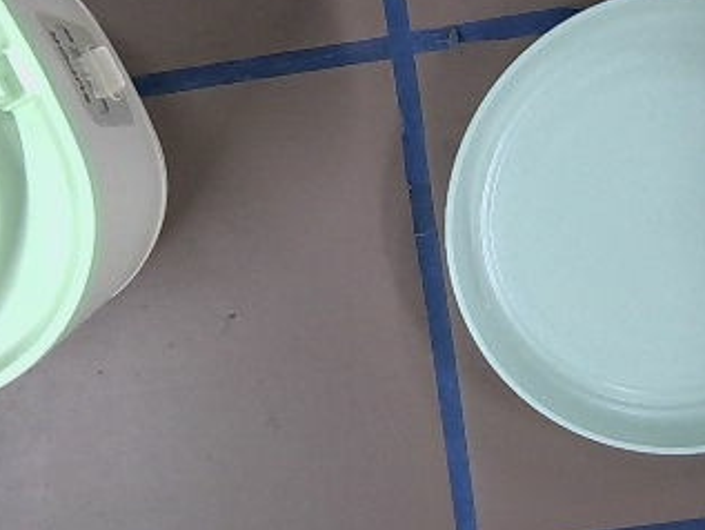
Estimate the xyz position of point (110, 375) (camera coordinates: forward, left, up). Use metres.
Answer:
(0.483, 0.113, -0.051)

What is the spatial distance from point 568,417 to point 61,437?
0.770 ft

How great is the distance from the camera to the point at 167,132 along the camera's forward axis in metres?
0.463

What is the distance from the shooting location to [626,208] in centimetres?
45.2

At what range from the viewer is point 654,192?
451mm

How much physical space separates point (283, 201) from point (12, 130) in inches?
6.77

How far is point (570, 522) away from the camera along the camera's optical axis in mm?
487

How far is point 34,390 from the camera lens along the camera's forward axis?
1.594ft

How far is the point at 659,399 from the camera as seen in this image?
0.465m

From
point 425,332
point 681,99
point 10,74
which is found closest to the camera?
point 10,74

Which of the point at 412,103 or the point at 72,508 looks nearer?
the point at 412,103

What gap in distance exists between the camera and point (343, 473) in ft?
1.599

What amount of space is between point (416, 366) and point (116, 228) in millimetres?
181

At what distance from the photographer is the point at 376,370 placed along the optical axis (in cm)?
47.9

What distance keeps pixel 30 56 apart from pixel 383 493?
0.274 m

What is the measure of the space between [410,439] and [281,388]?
0.212 feet

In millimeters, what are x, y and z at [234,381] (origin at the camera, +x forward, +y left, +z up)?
(482, 55, -54)

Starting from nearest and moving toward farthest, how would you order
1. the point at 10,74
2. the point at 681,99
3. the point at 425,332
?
the point at 10,74 → the point at 681,99 → the point at 425,332

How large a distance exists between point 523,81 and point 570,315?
10.6 cm

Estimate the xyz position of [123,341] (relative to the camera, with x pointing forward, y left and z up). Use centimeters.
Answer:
(48.0, 10.6, -3.5)

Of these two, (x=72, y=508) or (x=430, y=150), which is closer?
(x=430, y=150)

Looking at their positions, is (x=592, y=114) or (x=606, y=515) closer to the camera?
(x=592, y=114)

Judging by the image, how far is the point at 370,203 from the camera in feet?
1.527
